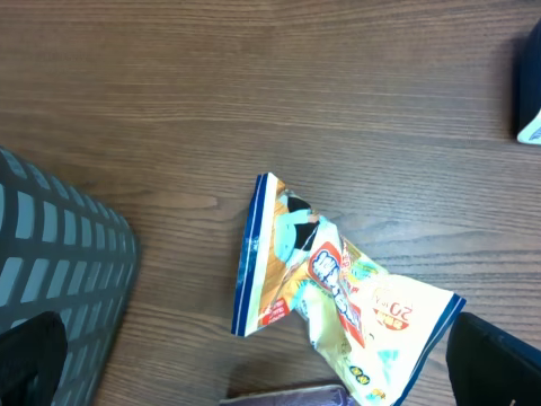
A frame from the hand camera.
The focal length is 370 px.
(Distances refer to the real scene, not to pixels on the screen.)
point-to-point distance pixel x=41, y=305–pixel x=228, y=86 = 299 mm.
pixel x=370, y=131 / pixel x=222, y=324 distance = 253 mm.
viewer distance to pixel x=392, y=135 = 391 mm.
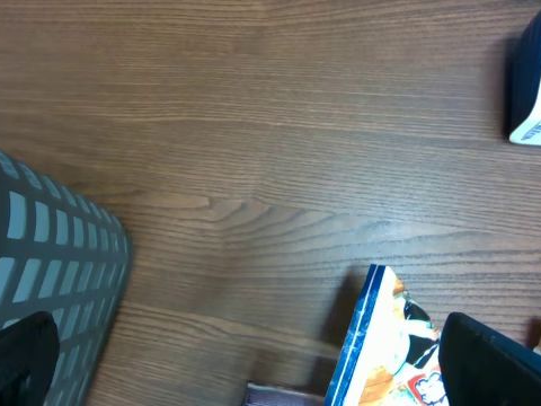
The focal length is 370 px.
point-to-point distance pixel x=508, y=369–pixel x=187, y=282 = 341 mm.
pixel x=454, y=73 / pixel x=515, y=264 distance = 203 mm.
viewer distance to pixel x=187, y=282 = 381 mm.
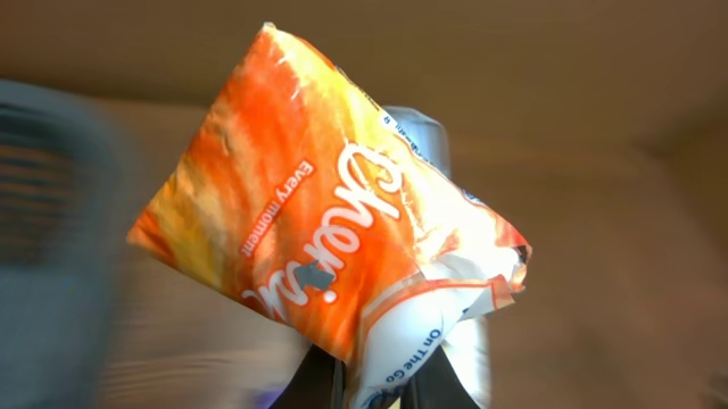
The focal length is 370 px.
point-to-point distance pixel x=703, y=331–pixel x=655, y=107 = 474 mm.
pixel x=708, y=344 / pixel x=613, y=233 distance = 263 mm.
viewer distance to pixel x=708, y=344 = 715 mm.
